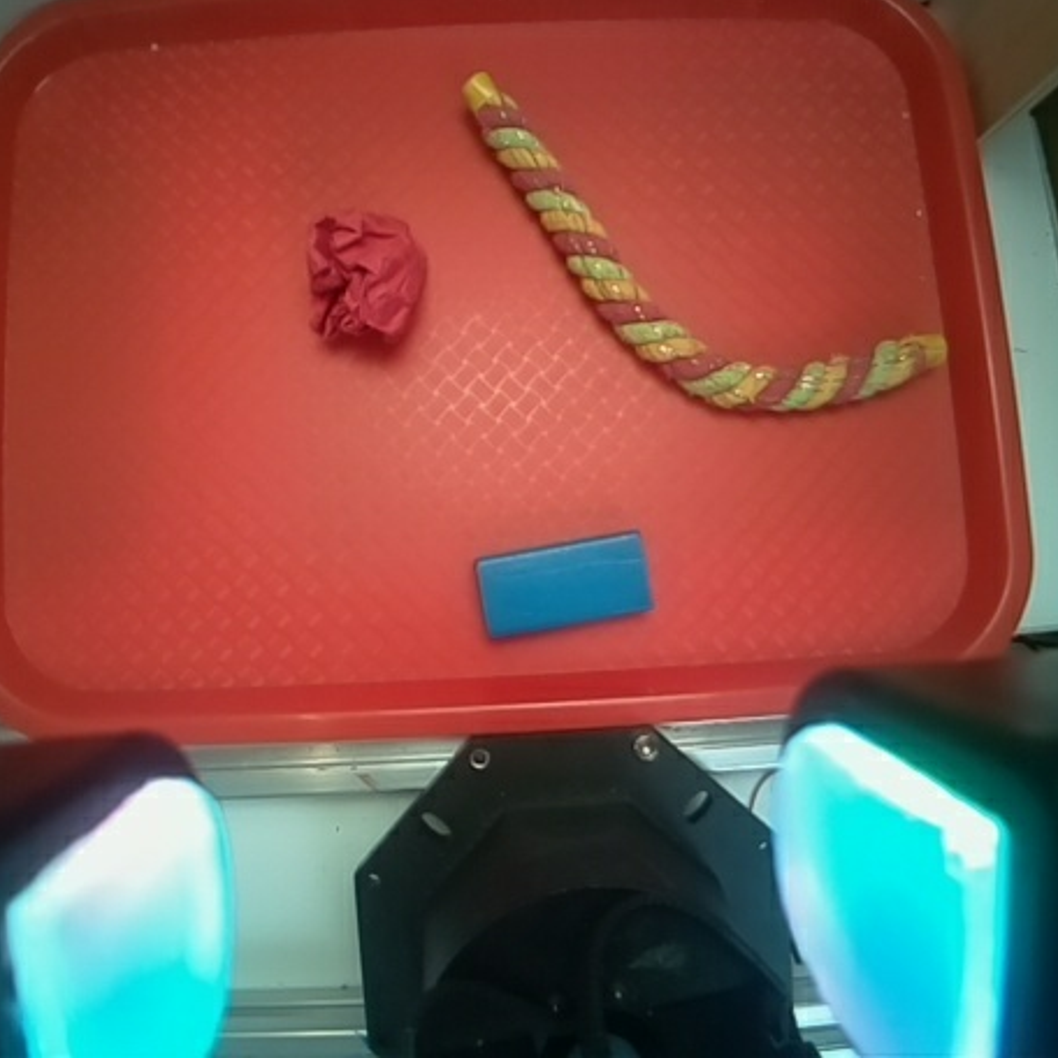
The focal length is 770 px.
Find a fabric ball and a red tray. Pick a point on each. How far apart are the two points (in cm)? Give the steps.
Fabric ball: at (367, 277), depth ~ 25.9 cm
Red tray: at (179, 643), depth ~ 28.4 cm
Offset in the image plane ~ 15.0 cm
Depth offset = 28.4 - 25.9 = 2.5 cm
Straight-line distance = sqrt(offset in the image plane**2 + depth offset**2) = sqrt(15.0**2 + 2.5**2) = 15.2 cm
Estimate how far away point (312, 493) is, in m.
0.289
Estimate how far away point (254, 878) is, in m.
0.284
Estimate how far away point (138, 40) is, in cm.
29.9
